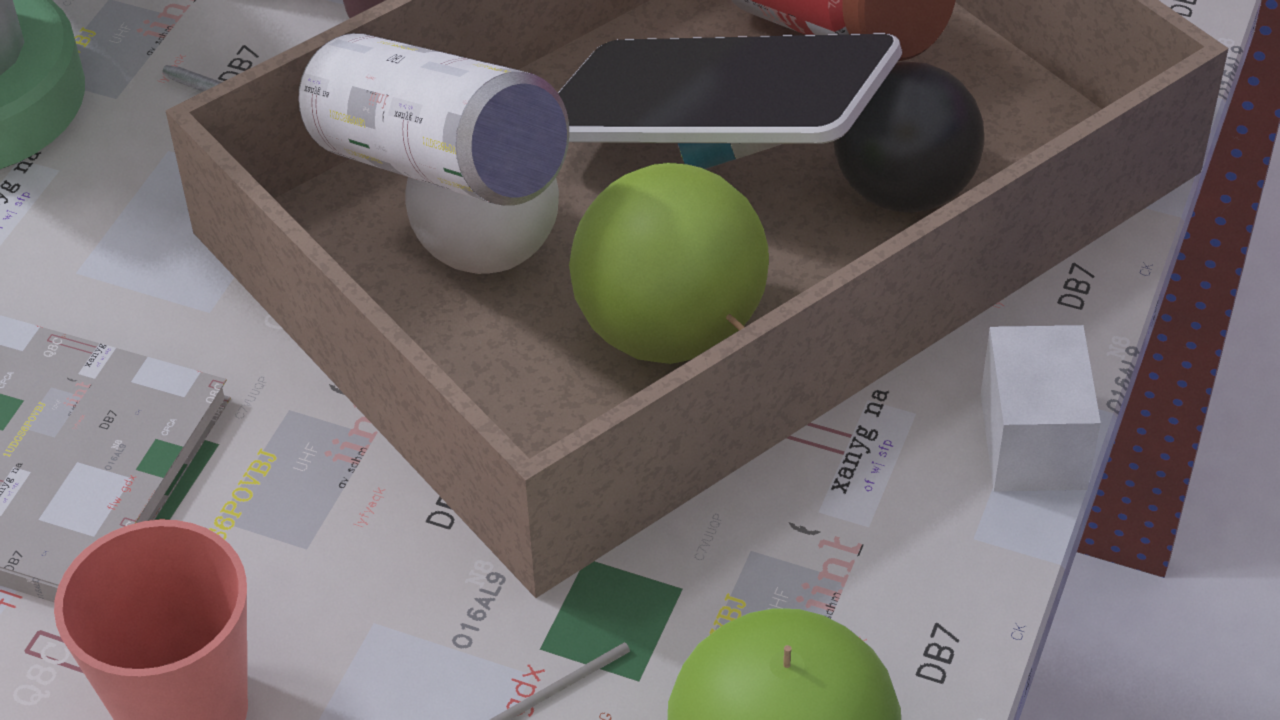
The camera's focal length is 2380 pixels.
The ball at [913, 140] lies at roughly 102.2cm from the camera.
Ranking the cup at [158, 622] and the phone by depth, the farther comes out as the phone.
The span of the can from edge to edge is 5.2cm.
